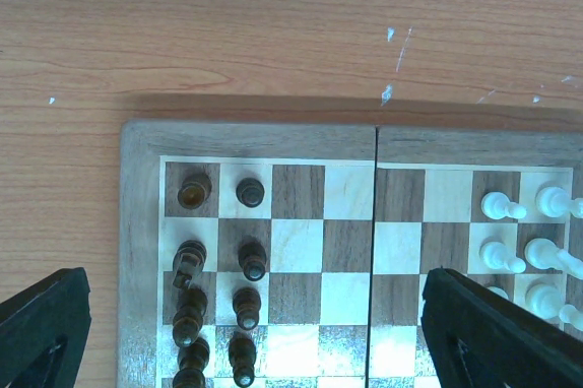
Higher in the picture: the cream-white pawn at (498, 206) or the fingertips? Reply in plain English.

The cream-white pawn at (498, 206) is higher in the picture.

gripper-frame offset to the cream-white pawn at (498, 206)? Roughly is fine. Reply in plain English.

In the end effector's own frame, reaching the cream-white pawn at (498, 206) takes a move of 0.14 metres right, 0.05 metres down and 0.12 metres forward.

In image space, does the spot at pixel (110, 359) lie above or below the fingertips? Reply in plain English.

In the frame, the spot at pixel (110, 359) is below the fingertips.

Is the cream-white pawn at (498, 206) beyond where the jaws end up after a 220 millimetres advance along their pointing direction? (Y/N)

N

